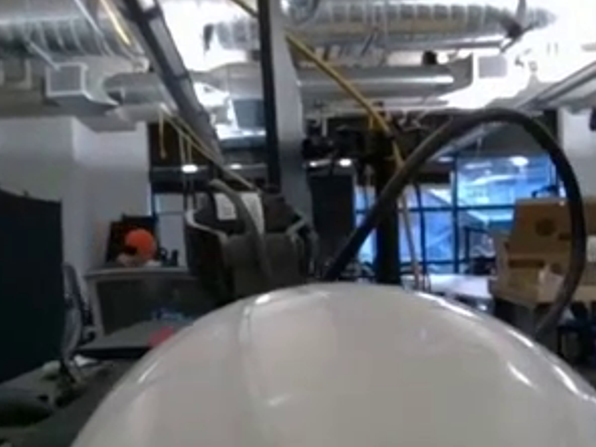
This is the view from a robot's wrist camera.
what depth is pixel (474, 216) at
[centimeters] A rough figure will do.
526cm

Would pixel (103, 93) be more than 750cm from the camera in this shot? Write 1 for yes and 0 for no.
0

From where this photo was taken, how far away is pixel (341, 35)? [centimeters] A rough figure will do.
483cm

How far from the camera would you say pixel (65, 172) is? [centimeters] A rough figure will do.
578cm

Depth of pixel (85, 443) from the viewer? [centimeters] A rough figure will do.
7cm

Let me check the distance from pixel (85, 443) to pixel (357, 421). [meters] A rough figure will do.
0.03m

